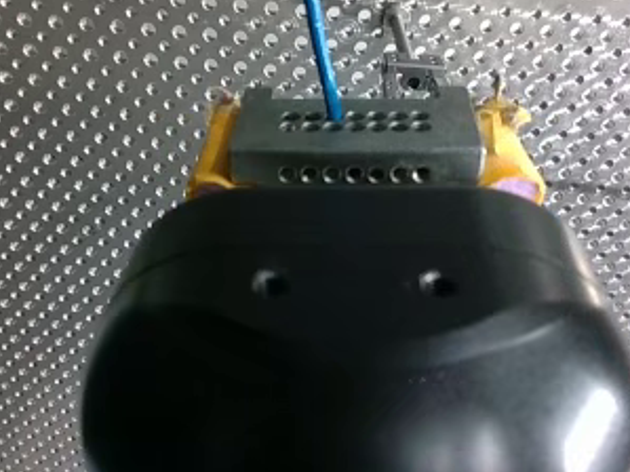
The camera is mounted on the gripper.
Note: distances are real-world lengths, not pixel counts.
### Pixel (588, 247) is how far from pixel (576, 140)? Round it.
Approx. 0.10 meters.

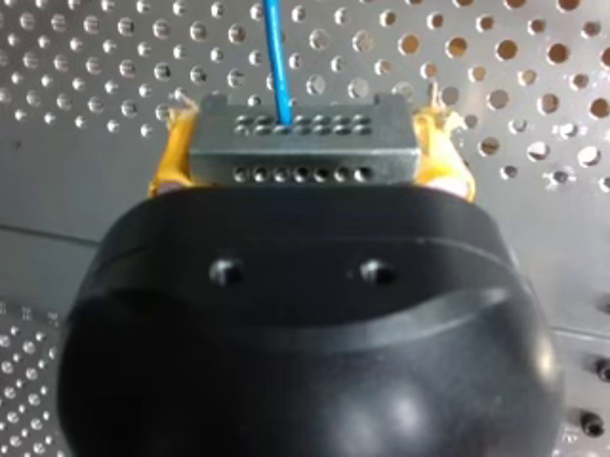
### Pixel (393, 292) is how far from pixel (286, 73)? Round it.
Approx. 0.21 meters.

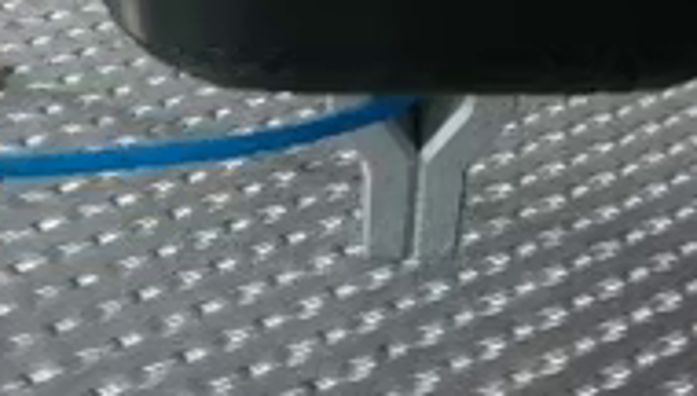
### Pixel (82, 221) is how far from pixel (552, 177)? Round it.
Approx. 0.18 meters.

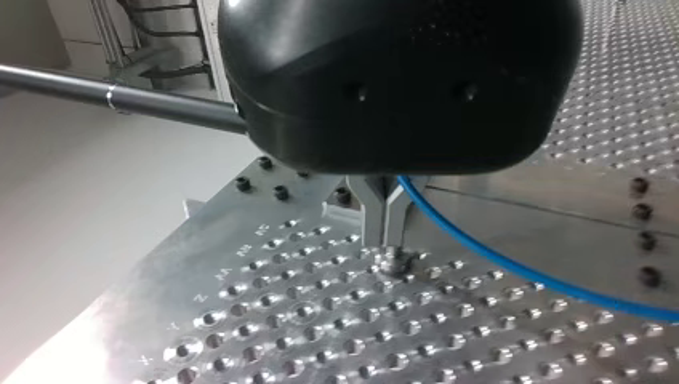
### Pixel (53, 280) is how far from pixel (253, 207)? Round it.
Approx. 1.22 meters.

